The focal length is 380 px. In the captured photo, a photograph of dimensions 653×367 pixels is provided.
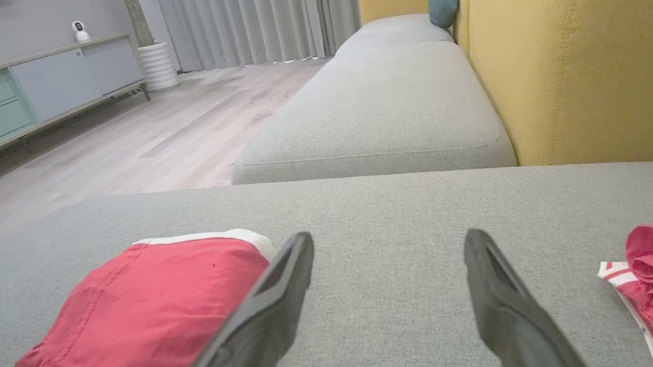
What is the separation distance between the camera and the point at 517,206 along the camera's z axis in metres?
0.373

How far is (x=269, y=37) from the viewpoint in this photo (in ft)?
12.963

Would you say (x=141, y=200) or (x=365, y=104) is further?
(x=365, y=104)

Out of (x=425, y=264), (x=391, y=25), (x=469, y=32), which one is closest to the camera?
(x=425, y=264)

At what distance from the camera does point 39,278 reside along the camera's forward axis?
45.0 cm

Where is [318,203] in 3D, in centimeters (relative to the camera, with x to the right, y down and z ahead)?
(-0.9, 2.5, 46.7)

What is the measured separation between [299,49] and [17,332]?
384.7 centimetres

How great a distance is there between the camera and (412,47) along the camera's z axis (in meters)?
1.423

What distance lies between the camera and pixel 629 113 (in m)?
0.495

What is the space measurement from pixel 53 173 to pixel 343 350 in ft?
7.367

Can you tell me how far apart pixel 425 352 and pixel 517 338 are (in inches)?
7.99

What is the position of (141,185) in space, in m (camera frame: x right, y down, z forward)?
(-0.755, 0.014, 1.668)

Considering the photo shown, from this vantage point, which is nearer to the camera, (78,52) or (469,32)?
(469,32)

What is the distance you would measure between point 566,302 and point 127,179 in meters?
1.833

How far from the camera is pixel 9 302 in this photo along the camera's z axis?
1.377ft

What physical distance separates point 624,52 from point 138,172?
6.074ft

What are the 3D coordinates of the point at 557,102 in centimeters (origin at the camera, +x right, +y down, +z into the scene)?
(35.1, -12.5, 53.5)

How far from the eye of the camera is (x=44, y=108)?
2.403 meters

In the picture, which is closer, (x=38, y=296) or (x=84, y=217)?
(x=38, y=296)

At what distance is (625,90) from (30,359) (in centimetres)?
69.6

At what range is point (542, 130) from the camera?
1.885ft

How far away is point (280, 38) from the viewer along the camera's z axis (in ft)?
12.863

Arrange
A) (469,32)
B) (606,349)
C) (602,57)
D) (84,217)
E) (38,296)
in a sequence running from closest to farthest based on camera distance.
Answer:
(606,349), (38,296), (602,57), (84,217), (469,32)
